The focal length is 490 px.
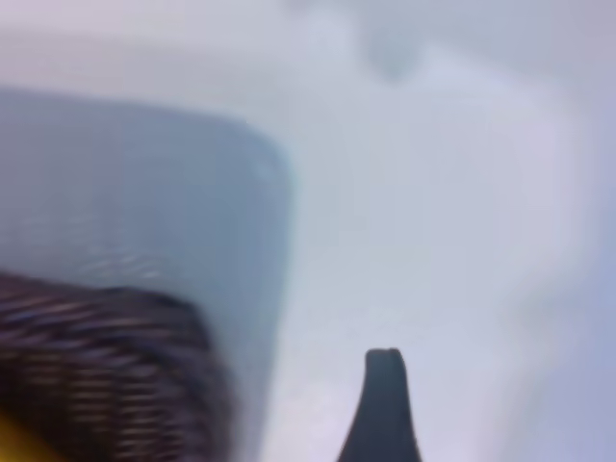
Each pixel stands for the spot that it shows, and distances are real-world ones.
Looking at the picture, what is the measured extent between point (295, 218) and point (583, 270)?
0.161 m

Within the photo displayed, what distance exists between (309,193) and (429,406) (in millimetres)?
140

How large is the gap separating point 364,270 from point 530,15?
0.537 ft

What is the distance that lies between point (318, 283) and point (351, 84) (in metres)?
0.114

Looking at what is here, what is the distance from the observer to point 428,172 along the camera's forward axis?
0.275 m

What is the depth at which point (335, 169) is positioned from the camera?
27.9 cm

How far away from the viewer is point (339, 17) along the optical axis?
0.888ft

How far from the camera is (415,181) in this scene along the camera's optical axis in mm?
277

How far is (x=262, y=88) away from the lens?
27.8 cm

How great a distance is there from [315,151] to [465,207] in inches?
3.51

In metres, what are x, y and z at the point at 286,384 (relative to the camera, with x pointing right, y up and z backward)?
(-0.015, -0.097, -0.291)

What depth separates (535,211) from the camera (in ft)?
0.895

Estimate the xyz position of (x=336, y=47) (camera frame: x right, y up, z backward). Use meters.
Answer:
(0.014, 0.095, -0.273)

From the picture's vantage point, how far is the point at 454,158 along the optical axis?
0.273m

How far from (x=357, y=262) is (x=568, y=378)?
0.133m

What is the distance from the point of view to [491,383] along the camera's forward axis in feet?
0.919

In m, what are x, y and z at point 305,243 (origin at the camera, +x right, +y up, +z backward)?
(-0.003, -0.014, -0.284)

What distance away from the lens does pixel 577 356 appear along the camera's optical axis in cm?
27.6
